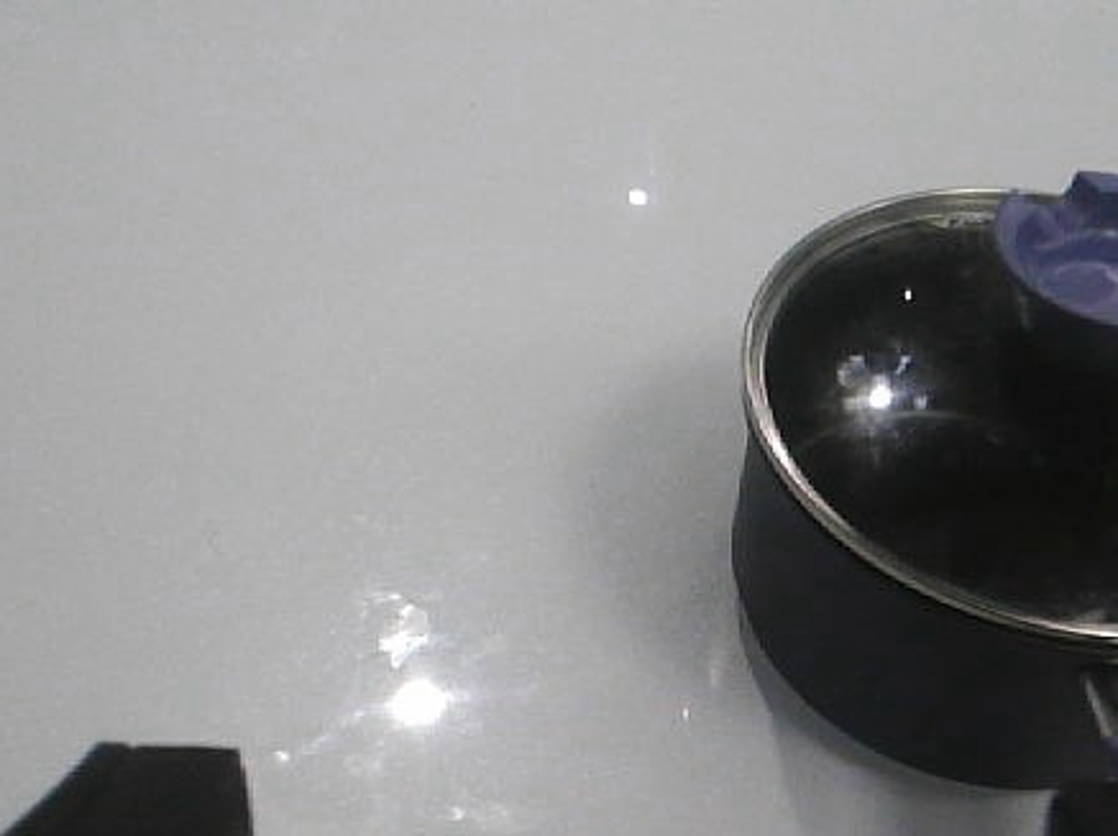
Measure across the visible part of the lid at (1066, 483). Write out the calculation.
True span ≈ 11.1 cm
Edges: (1033, 196), (1085, 641)
Apparent span = √((1085 - 1033)² + (641 - 196)²) = 448 px
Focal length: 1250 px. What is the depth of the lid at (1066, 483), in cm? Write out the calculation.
Distance from the camera = focal length · true span / apparent span = 1250 · 11.1 / 448 = 31.0 cm
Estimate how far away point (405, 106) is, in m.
0.56
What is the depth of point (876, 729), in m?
0.36
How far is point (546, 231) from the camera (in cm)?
51.4
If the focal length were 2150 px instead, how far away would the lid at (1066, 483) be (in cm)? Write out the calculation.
Distance from the camera = focal length · true span / apparent span = 2150 · 11.1 / 448 = 53.3 cm
